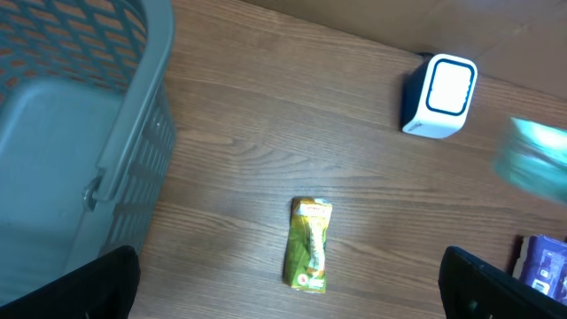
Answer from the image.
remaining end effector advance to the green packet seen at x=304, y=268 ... 0.233 m
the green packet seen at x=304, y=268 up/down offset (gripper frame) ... down by 0.251 m
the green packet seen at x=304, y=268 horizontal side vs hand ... right
